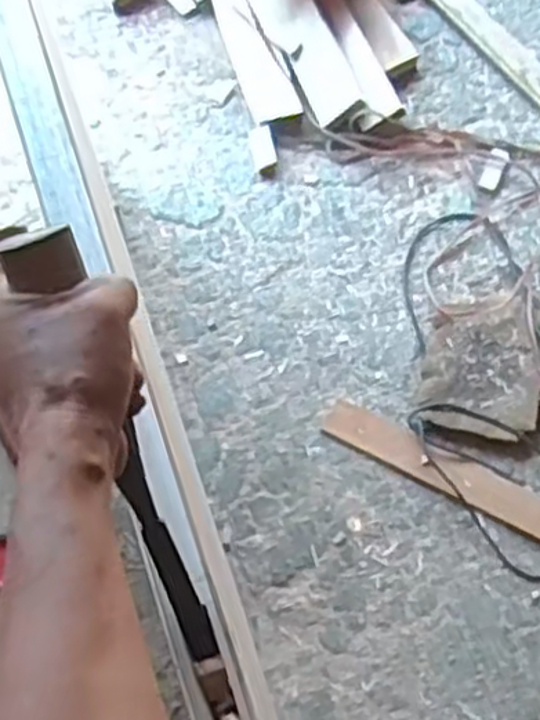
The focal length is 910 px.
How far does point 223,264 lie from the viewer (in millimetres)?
1485

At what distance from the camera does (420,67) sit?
1629mm

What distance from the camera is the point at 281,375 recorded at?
1415 mm

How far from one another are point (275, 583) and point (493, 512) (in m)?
0.336

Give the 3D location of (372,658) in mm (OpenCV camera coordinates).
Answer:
(144, 420, 1245)

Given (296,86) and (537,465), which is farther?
(296,86)

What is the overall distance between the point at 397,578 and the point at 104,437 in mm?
936

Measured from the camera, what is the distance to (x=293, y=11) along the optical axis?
1.582m

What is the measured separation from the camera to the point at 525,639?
49.17 inches

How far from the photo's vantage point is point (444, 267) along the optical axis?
1475 millimetres

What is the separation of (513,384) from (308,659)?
50.8 centimetres

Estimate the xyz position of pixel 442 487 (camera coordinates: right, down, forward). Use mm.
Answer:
(255, 187, 1325)

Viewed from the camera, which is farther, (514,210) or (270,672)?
(514,210)

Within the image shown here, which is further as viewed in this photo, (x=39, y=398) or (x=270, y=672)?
(x=270, y=672)

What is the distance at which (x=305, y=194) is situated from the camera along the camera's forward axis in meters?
1.534

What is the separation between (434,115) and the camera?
1.603m

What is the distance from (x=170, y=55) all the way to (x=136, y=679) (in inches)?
57.10

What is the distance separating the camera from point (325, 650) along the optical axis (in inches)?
49.20

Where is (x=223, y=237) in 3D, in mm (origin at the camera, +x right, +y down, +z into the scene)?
(-74, -195, 1504)

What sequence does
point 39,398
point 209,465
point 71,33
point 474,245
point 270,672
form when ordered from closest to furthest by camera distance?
point 39,398, point 270,672, point 209,465, point 474,245, point 71,33

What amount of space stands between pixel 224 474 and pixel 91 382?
93.4 cm

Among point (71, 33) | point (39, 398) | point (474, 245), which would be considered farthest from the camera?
point (71, 33)

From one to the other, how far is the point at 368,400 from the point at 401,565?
0.257 m
